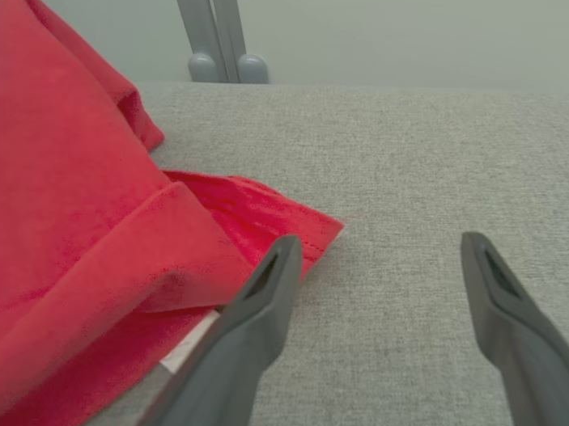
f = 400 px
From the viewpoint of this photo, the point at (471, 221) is 188 mm away.
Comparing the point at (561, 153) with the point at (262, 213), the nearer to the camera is the point at (262, 213).
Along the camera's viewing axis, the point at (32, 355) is 120 mm out.
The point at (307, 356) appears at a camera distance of 153 mm.
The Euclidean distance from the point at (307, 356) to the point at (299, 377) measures 8 mm.
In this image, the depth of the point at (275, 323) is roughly 89 mm.
